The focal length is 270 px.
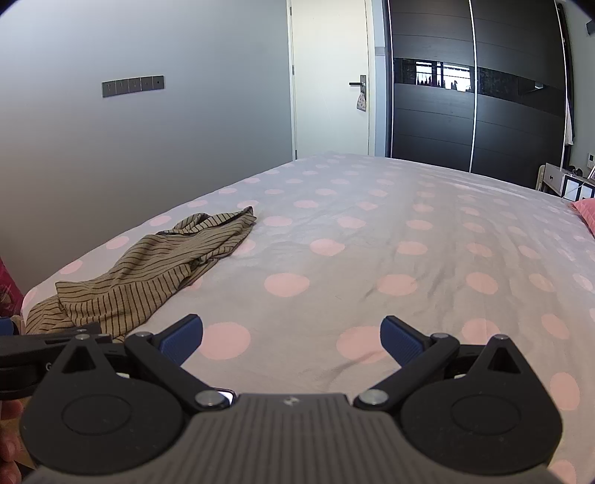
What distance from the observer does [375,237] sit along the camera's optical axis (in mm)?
590

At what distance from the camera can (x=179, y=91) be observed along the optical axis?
1425 millimetres

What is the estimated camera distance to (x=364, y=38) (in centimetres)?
196.9

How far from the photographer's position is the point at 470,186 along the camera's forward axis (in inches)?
40.53

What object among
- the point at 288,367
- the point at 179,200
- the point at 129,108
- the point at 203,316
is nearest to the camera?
the point at 288,367

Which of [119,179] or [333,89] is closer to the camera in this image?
[119,179]

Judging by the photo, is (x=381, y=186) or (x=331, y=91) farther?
(x=331, y=91)

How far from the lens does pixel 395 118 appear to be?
2272 millimetres

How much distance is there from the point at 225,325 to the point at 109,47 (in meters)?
1.557

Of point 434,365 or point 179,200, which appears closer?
point 434,365

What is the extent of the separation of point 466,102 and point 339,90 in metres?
1.209

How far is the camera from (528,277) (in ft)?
1.432

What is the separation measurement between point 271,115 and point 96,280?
2.308 m

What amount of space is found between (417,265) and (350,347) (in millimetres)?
259

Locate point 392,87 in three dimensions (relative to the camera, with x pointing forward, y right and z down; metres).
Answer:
(2.158, 0.909, -1.457)

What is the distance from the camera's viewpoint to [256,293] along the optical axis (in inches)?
15.67

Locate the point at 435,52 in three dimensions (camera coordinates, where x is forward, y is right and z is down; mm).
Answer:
(1787, 1258, -1721)

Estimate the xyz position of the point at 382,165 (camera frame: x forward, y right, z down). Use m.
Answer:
(1.318, 0.444, -0.399)

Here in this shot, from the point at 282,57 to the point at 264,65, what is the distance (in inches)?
12.57

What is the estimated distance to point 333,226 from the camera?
0.637 meters

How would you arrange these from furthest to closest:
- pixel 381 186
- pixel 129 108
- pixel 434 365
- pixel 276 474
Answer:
1. pixel 129 108
2. pixel 381 186
3. pixel 434 365
4. pixel 276 474

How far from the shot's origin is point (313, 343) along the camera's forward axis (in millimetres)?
315

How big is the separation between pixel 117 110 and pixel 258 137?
4.264ft
